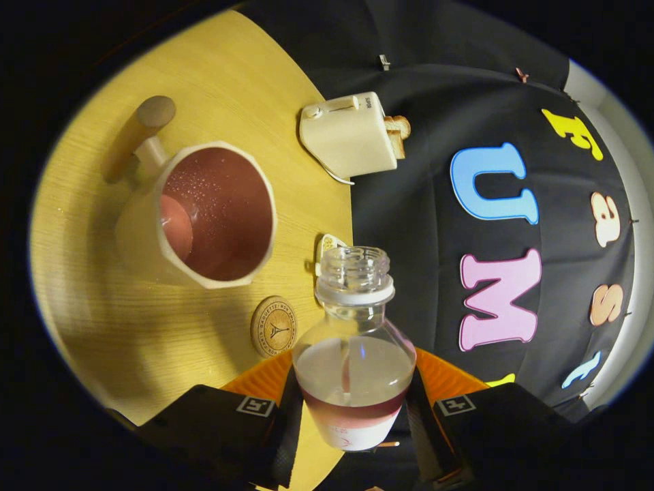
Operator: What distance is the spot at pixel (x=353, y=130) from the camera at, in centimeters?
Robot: Somewhere near 33.2 centimeters.
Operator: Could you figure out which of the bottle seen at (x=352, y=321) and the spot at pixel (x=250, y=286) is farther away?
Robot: Probably the spot at pixel (x=250, y=286).
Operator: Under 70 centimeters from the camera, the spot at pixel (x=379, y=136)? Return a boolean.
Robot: True
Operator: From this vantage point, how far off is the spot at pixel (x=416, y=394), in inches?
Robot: Its depth is about 2.9 inches.
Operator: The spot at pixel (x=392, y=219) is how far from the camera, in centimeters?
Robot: Somewhere near 65.3 centimeters.
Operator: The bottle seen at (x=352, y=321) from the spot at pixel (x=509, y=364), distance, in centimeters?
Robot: roughly 81.7 centimeters
